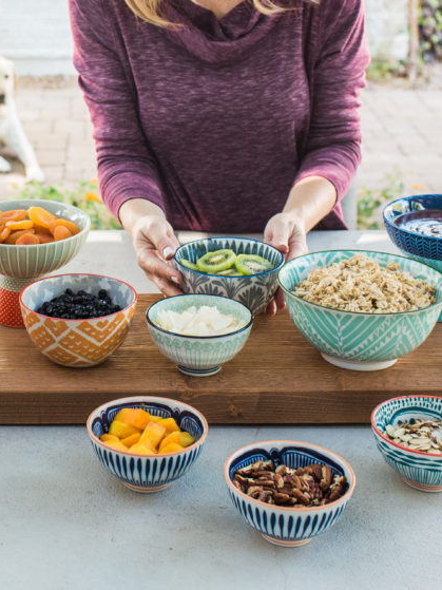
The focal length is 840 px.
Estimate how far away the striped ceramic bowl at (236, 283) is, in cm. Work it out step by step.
Opposite edges: (174, 253), (278, 286)
Physical size: about 19.6 cm
Apparent size = sqrt((278 - 174)^2 + (286 - 253)^2) = 109 px
Depth = focal length * physical size / apparent size = 840 * 19.6 / 109 = 151.0 cm
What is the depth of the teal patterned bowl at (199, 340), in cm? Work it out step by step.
Opposite edges: (146, 323), (253, 323)
Physical size: about 16.9 cm
Apparent size = 253 - 146 = 107 px
Depth = focal length * physical size / apparent size = 840 * 16.9 / 107 = 132.7 cm
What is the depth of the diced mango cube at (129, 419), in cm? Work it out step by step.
Opposite edges: (119, 411), (148, 423)
Physical size: about 4.5 cm
Apparent size = sqrt((148 - 119)^2 + (423 - 411)^2) = 31 px
Depth = focal length * physical size / apparent size = 840 * 4.5 / 31 = 121.9 cm
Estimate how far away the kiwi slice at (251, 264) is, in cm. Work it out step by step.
Opposite edges: (234, 265), (274, 265)
Physical size: about 7.3 cm
Apparent size = 274 - 234 = 40 px
Depth = focal length * physical size / apparent size = 840 * 7.3 / 40 = 153.3 cm
